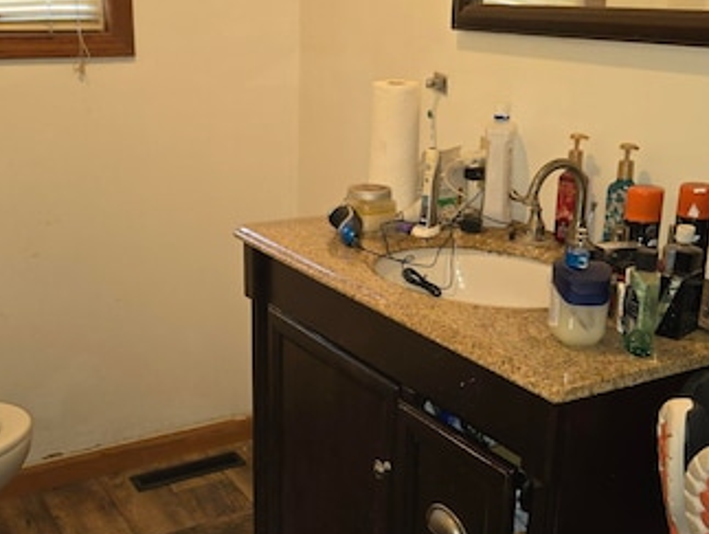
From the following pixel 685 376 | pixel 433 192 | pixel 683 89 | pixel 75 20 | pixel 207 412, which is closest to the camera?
pixel 685 376

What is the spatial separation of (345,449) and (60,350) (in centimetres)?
119

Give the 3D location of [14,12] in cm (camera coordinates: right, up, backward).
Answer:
(-85, 64, -231)

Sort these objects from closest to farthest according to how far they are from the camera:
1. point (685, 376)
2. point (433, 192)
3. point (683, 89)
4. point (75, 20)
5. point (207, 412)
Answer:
1. point (685, 376)
2. point (683, 89)
3. point (433, 192)
4. point (75, 20)
5. point (207, 412)

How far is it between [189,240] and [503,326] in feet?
4.94

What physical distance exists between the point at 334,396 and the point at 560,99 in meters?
0.72

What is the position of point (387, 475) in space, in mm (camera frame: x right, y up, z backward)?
(54, -350, -1553)

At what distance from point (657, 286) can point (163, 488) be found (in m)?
1.79

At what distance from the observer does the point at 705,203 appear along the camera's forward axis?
56.0 inches

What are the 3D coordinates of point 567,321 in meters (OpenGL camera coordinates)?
(0.29, -0.08, -1.28)

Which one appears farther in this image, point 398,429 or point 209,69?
point 209,69

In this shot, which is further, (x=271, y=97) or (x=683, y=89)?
(x=271, y=97)

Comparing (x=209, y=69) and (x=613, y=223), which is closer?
(x=613, y=223)

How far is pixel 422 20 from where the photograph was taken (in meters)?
2.17

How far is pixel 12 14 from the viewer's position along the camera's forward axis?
2.31 metres

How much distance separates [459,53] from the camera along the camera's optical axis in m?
2.07

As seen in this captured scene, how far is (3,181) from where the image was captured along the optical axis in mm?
2362

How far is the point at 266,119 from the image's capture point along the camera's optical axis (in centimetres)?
271

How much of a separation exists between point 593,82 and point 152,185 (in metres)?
1.30

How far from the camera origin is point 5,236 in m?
2.40

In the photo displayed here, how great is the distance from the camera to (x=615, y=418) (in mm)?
1241

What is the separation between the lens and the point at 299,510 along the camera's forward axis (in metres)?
1.89

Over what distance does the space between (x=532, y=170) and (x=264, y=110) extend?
1.02 m
